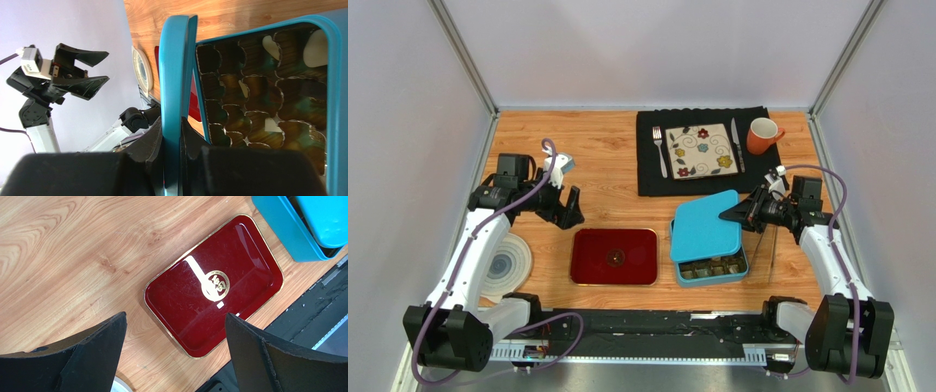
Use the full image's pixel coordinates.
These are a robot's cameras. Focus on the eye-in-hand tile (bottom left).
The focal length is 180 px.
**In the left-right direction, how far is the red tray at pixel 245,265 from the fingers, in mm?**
130 right

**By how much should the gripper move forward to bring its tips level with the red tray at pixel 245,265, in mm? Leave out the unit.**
178

